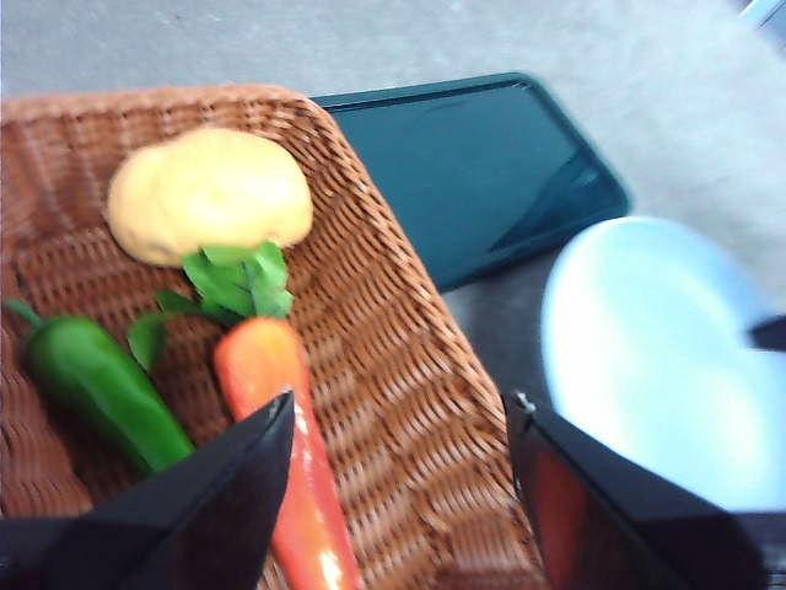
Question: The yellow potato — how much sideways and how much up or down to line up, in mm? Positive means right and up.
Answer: -85, 30

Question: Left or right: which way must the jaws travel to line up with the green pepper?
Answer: left

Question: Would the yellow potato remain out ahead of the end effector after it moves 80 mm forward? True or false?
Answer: true

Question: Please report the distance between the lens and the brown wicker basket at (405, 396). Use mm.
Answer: 274

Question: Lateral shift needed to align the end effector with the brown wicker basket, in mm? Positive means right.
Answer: 2

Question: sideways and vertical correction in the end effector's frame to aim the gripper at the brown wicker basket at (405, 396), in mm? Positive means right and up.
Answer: 2, -71

